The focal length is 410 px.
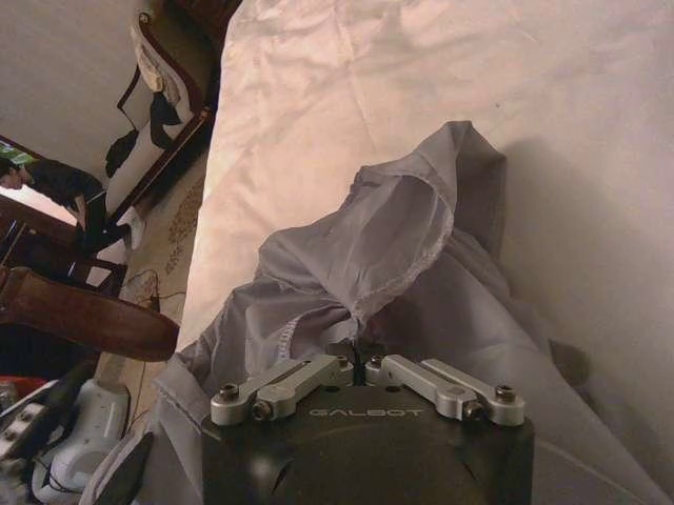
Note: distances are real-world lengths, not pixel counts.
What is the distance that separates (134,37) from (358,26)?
8.341ft

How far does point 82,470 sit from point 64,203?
2286 mm

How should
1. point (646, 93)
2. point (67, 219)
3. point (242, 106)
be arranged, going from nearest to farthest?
1. point (646, 93)
2. point (242, 106)
3. point (67, 219)

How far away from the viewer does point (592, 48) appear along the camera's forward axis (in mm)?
329

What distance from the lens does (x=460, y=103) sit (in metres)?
0.407

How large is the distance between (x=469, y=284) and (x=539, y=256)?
0.228 ft

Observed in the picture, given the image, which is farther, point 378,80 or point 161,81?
point 161,81

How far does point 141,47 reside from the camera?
8.476ft

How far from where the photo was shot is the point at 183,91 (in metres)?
2.763

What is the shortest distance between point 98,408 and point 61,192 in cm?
201.7

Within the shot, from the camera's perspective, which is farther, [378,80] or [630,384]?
[378,80]

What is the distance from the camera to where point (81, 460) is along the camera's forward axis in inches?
75.20

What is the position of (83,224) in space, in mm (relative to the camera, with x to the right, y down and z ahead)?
(-2034, -254, 3345)

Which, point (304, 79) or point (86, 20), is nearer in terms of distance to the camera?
point (304, 79)

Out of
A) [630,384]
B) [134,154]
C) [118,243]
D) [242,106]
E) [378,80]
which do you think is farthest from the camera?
[118,243]

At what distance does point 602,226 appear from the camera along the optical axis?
0.261 meters

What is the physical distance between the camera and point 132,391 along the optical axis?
226.9 centimetres

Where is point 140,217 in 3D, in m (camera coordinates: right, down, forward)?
(-1.803, -0.362, 3.860)

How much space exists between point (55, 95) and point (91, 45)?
60.7 centimetres

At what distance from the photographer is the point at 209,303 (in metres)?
0.587

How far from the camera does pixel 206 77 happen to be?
290.8cm

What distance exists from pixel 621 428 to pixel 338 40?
0.633 meters

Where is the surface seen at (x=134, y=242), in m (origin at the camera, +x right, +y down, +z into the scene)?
(-1.731, -0.115, 3.586)
